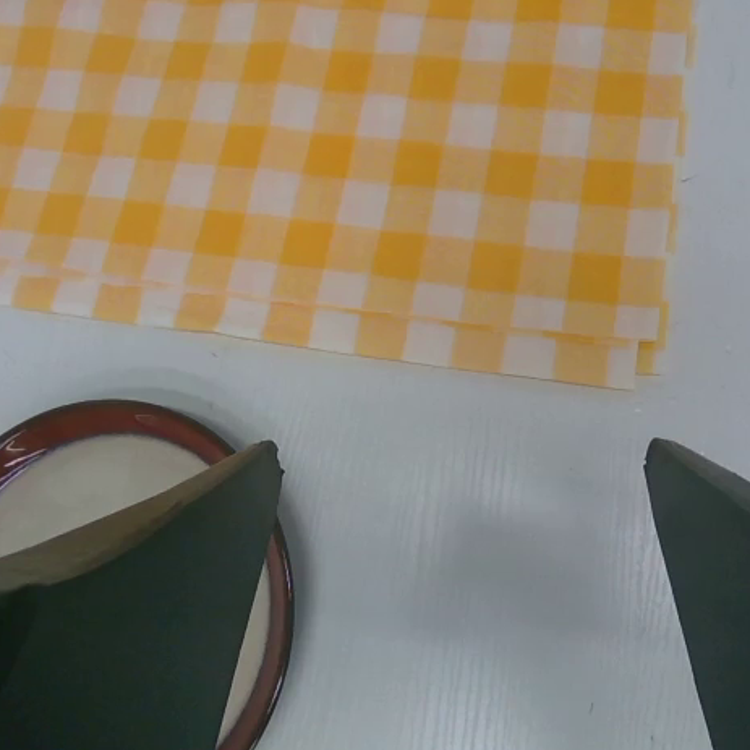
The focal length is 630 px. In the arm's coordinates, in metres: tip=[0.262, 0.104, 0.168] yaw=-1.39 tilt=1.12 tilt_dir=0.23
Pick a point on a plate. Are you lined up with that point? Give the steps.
Plate: pixel (85, 460)
Going straight down, the gripper lands at: (504, 494)
Gap right in the picture ≈ -0.214 m
Gap up in the picture ≈ 0.019 m
Picture right, in the arm's axes = (cos(yaw), sin(yaw)) = (cos(-1.39), sin(-1.39)) = (0.180, -0.984)
Picture up, in the arm's axes = (-sin(yaw), cos(yaw)) = (0.984, 0.180)
Move = gap right · picture right + gap up · picture up = -0.214 · (0.180, -0.984) + 0.019 · (0.984, 0.180) = (-0.020, 0.214) m
New position = tip + move = (0.262, 0.104) + (-0.020, 0.214) = (0.242, 0.318) m
Length of the move = √((-0.020)² + 0.214²) = 0.215 m
Lined up (within 0.02 m)? 0.215 ≥ 0.02, so no
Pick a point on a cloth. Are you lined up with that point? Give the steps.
Cloth: pixel (391, 170)
Going straight down, the gripper lands at: (504, 494)
Gap right in the picture ≈ -0.057 m
Gap up in the picture ≈ 0.171 m
Picture right, in the arm's axes = (cos(yaw), sin(yaw)) = (cos(-1.39), sin(-1.39)) = (0.180, -0.984)
Picture up, in the arm's axes = (-sin(yaw), cos(yaw)) = (0.984, 0.180)
Move = gap right · picture right + gap up · picture up = -0.057 · (0.180, -0.984) + 0.171 · (0.984, 0.180) = (0.158, 0.087) m
New position = tip + move = (0.262, 0.104) + (0.158, 0.087) = (0.420, 0.191) m
Length of the move = √(0.158² + 0.087²) = 0.180 m
Lined up (within 0.02 m)? 0.180 ≥ 0.02, so no
